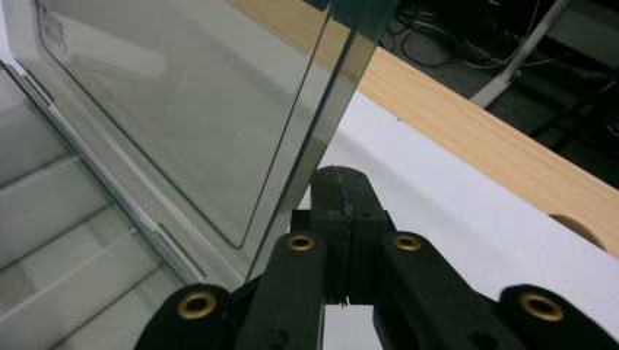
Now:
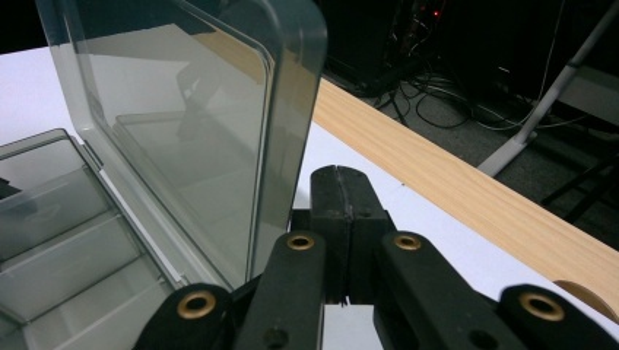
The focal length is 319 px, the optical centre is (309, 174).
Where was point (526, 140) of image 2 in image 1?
[510, 79]
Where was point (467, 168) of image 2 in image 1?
[464, 102]
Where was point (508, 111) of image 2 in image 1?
[495, 48]
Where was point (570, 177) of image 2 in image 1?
[549, 116]
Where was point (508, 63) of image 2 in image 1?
out of view
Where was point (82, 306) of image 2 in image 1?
[48, 260]
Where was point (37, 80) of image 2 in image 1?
out of view
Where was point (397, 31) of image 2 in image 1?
out of view
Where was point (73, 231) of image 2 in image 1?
[27, 178]
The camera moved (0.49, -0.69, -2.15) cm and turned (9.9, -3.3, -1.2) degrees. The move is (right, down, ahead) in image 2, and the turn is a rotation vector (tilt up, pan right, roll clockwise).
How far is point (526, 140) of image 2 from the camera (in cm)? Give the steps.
Same point in image 1: (510, 79)
Lens distortion: small
Corrected for the turn = (510, 79) rotated by (-9.9, 3.3, 1.2) degrees = (530, 139)
Shift in x = 530 - 526 = 4 px, too small to triangulate
Estimated depth ≈ 135.9 cm
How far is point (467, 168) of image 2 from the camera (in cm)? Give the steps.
Same point in image 1: (464, 102)
Lens distortion: small
Corrected for the turn = (464, 102) rotated by (-9.9, 3.3, 1.2) degrees = (484, 160)
Shift in x = 484 - 467 = 17 px
Pixels from centre = 484 - 309 = 175 px
Depth = (focal length * move right - pixels from centre * move ahead) / shift = (319 * 0.49 - 175 * (-2.15)) / 17 = (156.31 - (-376.25)) / 17 = 532.56 / 17 = 31.3 cm
